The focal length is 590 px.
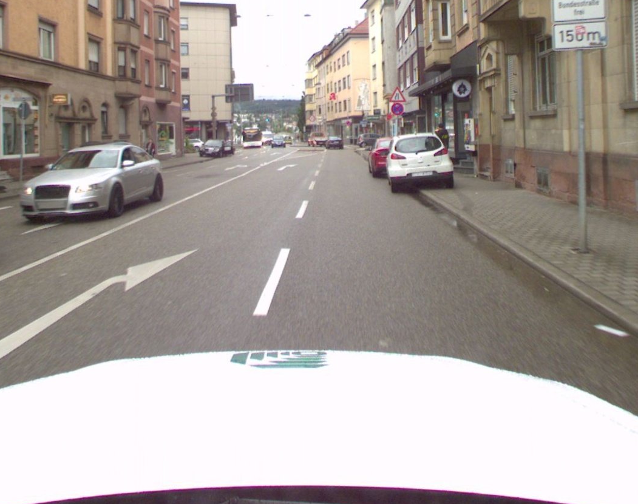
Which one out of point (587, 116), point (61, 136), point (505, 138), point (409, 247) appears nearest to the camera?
point (409, 247)

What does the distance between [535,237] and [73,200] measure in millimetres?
7780

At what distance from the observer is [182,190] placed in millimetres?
16909

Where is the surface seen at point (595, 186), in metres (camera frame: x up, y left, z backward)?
(1.22, -4.90, -10.98)

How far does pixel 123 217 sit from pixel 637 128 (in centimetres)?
908

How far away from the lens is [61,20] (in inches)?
955

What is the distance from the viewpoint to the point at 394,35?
4209cm

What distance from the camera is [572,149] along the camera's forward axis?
11.5m

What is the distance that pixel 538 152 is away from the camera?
13.3m

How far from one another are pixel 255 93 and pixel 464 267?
5074 cm

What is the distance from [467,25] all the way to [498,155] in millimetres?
5274

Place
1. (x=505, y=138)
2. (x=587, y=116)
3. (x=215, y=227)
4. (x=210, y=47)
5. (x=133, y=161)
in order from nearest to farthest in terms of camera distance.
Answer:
(x=215, y=227)
(x=587, y=116)
(x=133, y=161)
(x=505, y=138)
(x=210, y=47)

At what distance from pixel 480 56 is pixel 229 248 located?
1349 centimetres

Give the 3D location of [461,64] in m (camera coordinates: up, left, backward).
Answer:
(6.63, -5.05, -20.77)

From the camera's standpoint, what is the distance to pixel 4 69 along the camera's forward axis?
20278 millimetres

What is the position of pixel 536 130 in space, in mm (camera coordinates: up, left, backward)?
(2713, -4820, -13369)

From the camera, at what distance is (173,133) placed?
143 feet

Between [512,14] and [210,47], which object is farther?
[210,47]

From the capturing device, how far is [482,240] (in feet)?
29.3

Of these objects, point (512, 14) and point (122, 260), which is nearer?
point (122, 260)

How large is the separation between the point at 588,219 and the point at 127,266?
7199 millimetres

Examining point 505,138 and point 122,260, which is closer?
point 122,260

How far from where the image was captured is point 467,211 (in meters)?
11.4
